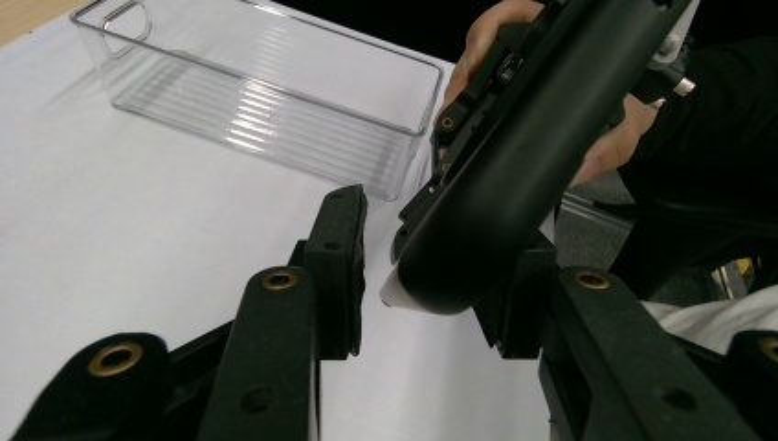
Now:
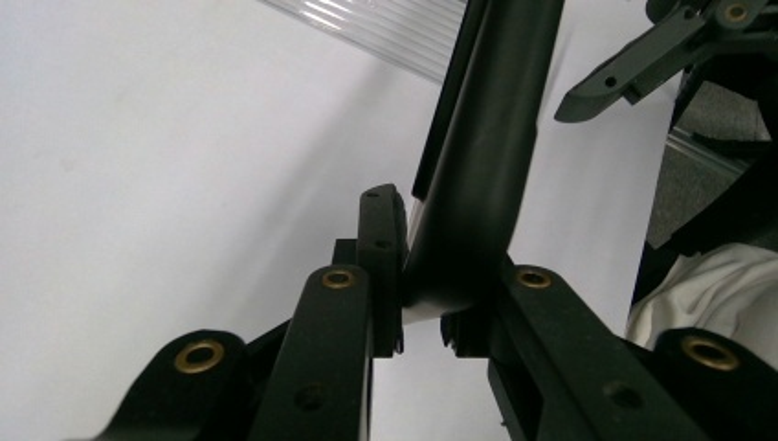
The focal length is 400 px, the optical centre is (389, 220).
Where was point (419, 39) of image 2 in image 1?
[317, 146]
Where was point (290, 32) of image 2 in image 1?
[190, 149]
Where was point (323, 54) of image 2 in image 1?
[224, 166]
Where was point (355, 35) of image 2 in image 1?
[255, 147]
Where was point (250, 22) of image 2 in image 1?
[148, 144]
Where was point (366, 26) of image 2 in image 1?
[266, 138]
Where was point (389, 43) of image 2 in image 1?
[289, 151]
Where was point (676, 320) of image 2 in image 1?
hidden
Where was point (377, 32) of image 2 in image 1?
[276, 142]
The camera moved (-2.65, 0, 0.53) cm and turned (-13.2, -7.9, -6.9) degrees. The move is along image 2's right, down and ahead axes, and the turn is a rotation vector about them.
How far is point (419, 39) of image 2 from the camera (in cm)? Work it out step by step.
Match in image 1: (317, 146)
Lens distortion: small
Corrected for the turn = (317, 146) rotated by (13.2, 7.9, 6.9) degrees = (385, 41)
Disparity in x = 385 - 419 = -34 px
Pixels from centre = 385 - 389 = -4 px
Depth = (focal length * move right - pixels from centre * move ahead) / disparity = (400 * (-2.65) - (-4) * 0.53) / (-34) = (-1060 - (-2.12)) / (-34) = -1057.88 / (-34) = 31.1 cm
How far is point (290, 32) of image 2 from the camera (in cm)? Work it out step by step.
Match in image 1: (190, 149)
Lens distortion: small
Corrected for the turn = (190, 149) rotated by (13.2, 7.9, 6.9) degrees = (258, 34)
Disparity in x = 258 - 290 = -32 px
Pixels from centre = 258 - 389 = -131 px
Depth = (focal length * move right - pixels from centre * move ahead) / disparity = (400 * (-2.65) - (-131) * 0.53) / (-32) = (-1060 - (-69.43)) / (-32) = -990.57 / (-32) = 31.0 cm
